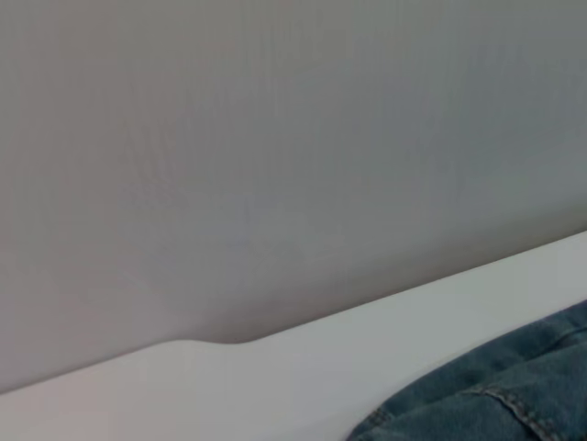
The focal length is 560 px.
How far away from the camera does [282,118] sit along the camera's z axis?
12.64 inches

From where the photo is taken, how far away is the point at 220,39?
0.922 ft

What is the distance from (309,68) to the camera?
309 millimetres

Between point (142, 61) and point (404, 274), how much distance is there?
0.265 meters

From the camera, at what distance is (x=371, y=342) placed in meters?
0.376

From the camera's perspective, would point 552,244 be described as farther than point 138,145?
Yes

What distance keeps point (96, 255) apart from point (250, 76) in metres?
0.137

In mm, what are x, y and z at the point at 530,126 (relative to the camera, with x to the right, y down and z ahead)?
(174, -69, 403)

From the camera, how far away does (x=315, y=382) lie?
352 mm

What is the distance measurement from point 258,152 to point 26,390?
0.702 ft

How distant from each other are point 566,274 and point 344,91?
0.745 feet

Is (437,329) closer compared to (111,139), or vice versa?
(111,139)

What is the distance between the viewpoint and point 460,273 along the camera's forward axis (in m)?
0.427

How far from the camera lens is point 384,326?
387 millimetres

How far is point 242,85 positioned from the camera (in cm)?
30.0

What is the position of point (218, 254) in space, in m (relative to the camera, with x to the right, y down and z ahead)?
(-0.045, 0.021, 0.362)

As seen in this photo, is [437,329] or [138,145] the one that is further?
[437,329]

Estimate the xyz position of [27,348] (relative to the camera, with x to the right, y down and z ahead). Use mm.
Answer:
(-161, 78, 348)

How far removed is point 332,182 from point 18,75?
189 millimetres

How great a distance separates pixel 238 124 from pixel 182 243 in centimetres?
8.4

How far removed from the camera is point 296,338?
38.3cm
